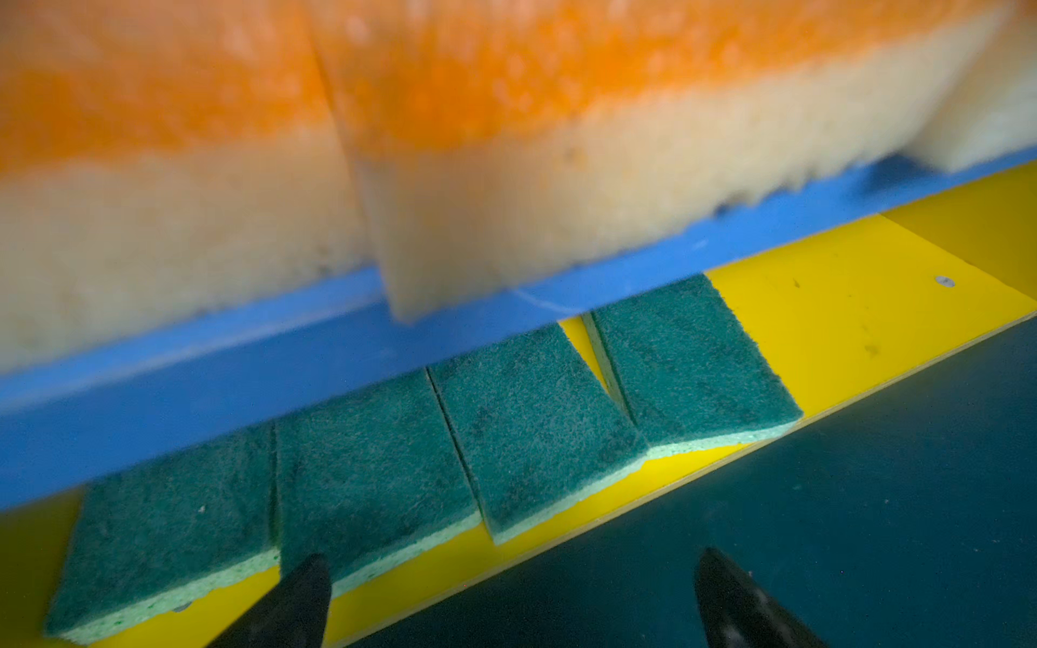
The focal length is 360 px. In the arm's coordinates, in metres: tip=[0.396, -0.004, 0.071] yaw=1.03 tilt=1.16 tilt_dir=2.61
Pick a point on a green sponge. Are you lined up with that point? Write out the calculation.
Green sponge: pixel (549, 441)
Where the gripper would land if lowered vertically: (513, 610)
Gap right in the picture: about 0.016 m
Gap up in the picture: about 0.049 m
Picture right, in the arm's axes = (cos(yaw), sin(yaw)) = (cos(1.03), sin(1.03)) = (0.515, 0.857)
Picture up, in the arm's axes = (-sin(yaw), cos(yaw)) = (-0.857, 0.515)
Move = gap right * picture right + gap up * picture up = 0.016 * (0.515, 0.857) + 0.049 * (-0.857, 0.515) = (-0.034, 0.039) m
Target = tip + move = (0.396, -0.004) + (-0.034, 0.039) = (0.362, 0.035) m
Distance to move = sqrt((-0.034)^2 + 0.039^2) = 0.052 m
Lined up (within 0.02 m)? 0.052 >= 0.02, so no
